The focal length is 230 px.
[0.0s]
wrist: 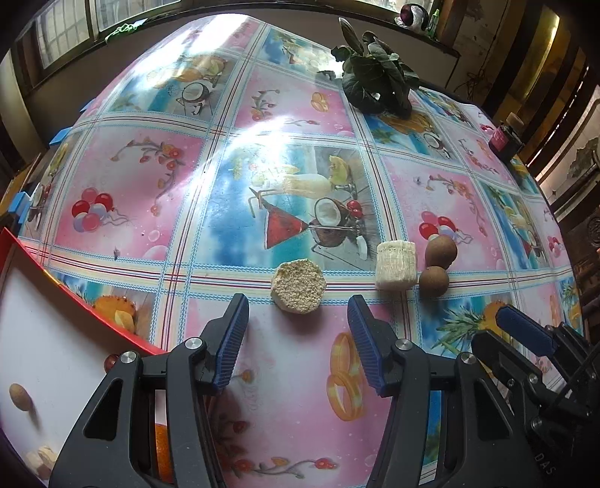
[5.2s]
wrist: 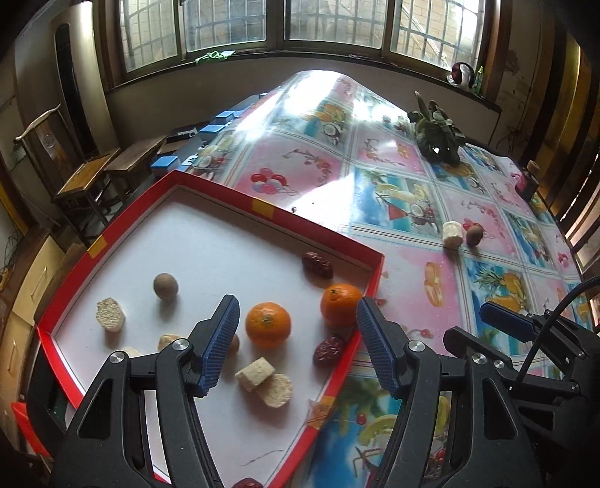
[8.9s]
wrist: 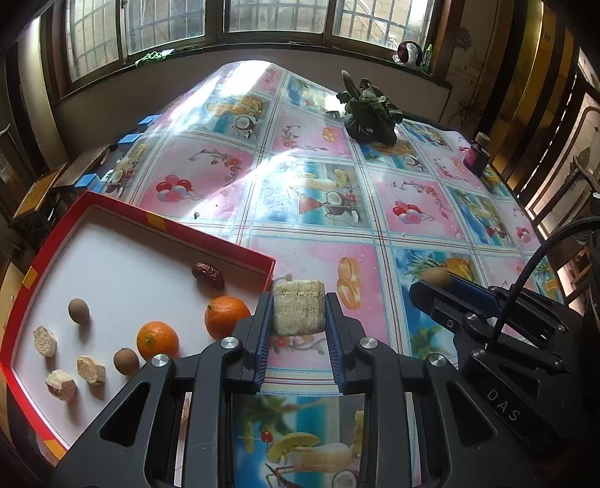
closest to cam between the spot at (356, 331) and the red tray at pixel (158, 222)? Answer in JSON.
{"value": "spot at (356, 331)"}
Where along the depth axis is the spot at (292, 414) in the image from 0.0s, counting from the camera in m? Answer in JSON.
{"value_m": 0.102}
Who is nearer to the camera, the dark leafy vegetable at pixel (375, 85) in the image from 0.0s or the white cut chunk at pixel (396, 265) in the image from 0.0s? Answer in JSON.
{"value": "white cut chunk"}
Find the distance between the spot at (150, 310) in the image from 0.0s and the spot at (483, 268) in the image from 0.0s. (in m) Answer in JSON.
{"value_m": 0.264}
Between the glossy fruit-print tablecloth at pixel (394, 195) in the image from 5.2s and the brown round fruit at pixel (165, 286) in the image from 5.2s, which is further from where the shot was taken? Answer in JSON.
{"value": "glossy fruit-print tablecloth"}
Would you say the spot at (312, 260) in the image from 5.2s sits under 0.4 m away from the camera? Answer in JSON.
{"value": true}
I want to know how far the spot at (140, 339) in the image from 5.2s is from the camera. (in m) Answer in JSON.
{"value_m": 0.151}
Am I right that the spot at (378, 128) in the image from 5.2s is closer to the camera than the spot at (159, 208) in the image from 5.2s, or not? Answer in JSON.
{"value": false}
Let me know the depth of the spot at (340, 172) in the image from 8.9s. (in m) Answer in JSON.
{"value_m": 0.311}
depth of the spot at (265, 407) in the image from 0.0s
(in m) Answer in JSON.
{"value_m": 0.103}
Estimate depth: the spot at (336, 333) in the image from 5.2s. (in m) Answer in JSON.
{"value_m": 0.165}
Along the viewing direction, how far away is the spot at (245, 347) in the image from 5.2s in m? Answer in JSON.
{"value_m": 0.162}
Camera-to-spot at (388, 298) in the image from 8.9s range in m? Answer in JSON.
{"value_m": 0.201}
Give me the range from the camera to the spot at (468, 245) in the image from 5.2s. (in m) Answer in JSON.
{"value_m": 0.242}
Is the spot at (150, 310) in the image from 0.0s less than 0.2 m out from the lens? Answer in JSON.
{"value": true}
